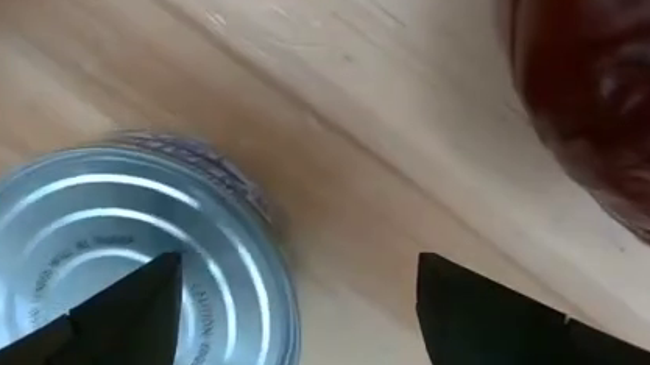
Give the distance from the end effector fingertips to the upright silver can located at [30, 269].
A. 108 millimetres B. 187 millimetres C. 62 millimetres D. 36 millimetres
C
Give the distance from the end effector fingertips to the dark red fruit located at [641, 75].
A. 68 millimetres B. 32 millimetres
A
